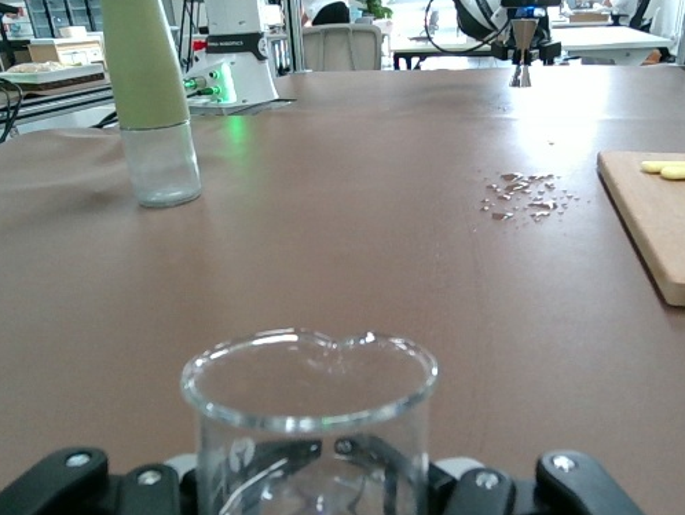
viewer distance to point <157, 510> (millimeters): 106
viewer distance to point <588, 417> (millimeters): 246
viewer distance to point <99, 205> (millimeters): 583
viewer distance to point <409, 119> (millimeters): 922
viewer distance to point <454, 84> (millimeters): 1300
viewer distance to point <103, 375> (millimeters): 305
distance from point <157, 510> to point <588, 417> (millimeters): 207
